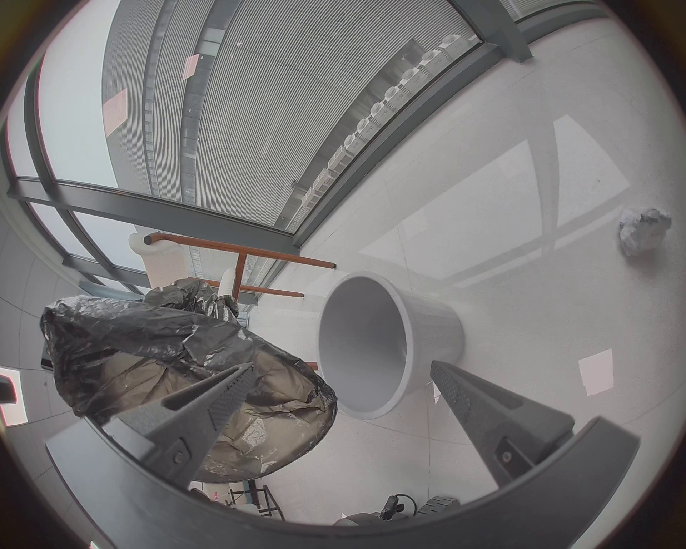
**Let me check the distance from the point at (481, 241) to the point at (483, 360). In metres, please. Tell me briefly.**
Measured point to point, the point at (481, 241) and the point at (483, 360) are 0.236 m apart.

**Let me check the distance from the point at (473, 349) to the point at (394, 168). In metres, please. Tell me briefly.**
Measured point to point, the point at (473, 349) and the point at (394, 168) are 0.601 m apart.

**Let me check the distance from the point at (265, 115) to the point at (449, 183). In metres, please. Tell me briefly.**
Measured point to point, the point at (265, 115) and the point at (449, 183) are 0.706 m apart.

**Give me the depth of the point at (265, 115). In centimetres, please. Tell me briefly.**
Looking through the camera, the point at (265, 115) is about 55.4 cm away.

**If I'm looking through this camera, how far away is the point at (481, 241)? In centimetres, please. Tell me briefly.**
Seen from the camera, the point at (481, 241) lies at a depth of 32.7 cm.

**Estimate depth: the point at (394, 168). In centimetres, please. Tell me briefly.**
The range from the camera to the point at (394, 168) is 59.1 cm.

